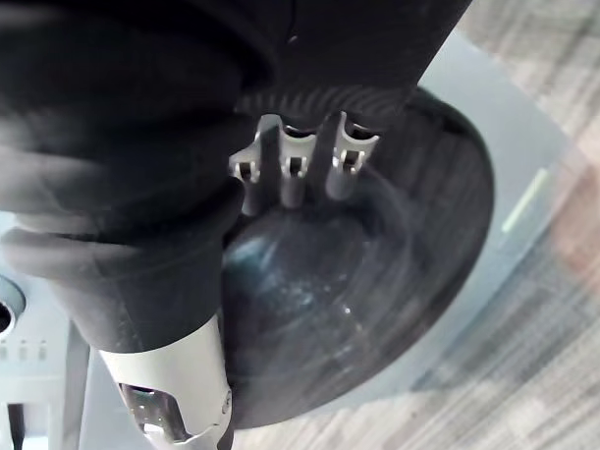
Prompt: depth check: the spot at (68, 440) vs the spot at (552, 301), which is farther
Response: the spot at (552, 301)

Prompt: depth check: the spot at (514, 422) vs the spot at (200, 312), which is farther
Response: the spot at (514, 422)

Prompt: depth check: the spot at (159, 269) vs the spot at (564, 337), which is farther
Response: the spot at (564, 337)

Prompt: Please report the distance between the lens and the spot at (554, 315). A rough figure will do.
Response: 52 centimeters

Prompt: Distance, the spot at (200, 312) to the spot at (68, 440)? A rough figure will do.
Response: 36 centimeters

